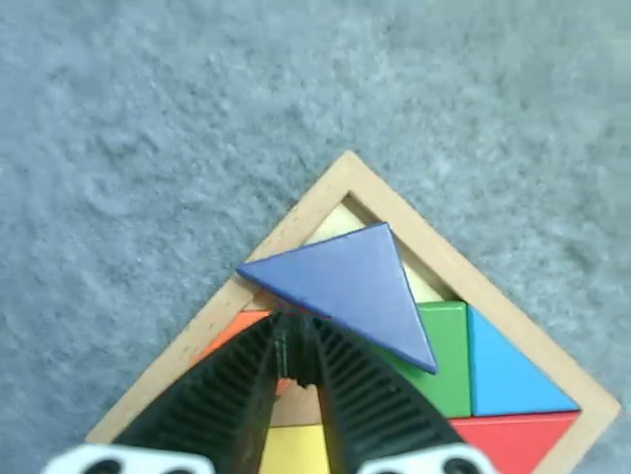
**Question:** When you look at this picture and think about how far things are from the camera, which would you say is nearer, pixel (432, 161) or the blue triangle near (345, 281)?
**Answer:** blue triangle near (345, 281)

**Question:** Between the tray near (219, 314) and pixel (432, 161), what's the distance in cm?
**Answer:** 8.5

**Question:** What's the spatial distance between pixel (175, 288) and the blue triangle near (345, 281) in cm?
**Answer:** 5.7

**Question:** Pixel (23, 31) is how far from the camera in cm?
**Answer:** 14.4

